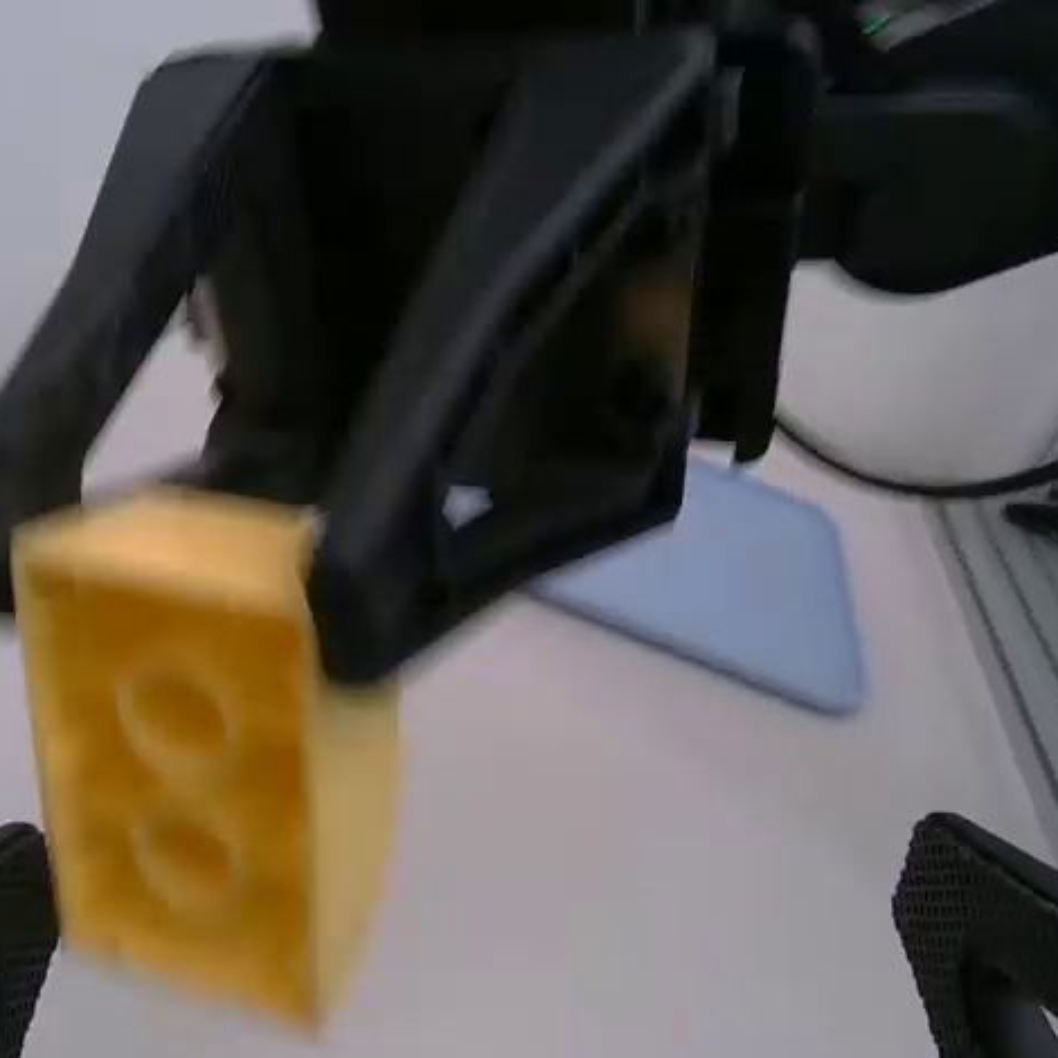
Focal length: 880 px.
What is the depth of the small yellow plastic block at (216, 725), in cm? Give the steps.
Actual size ≈ 4.9 cm
Opposite edges: (189, 495), (249, 1007)
Size in pixels = √((249 - 189)² + (1007 - 495)²) = 516 px
Distance = focal length · actual size / size in pixels = 880 · 4.9 / 516 = 8.4 cm
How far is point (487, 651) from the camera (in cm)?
50.2
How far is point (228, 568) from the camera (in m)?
0.07
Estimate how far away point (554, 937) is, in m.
0.36
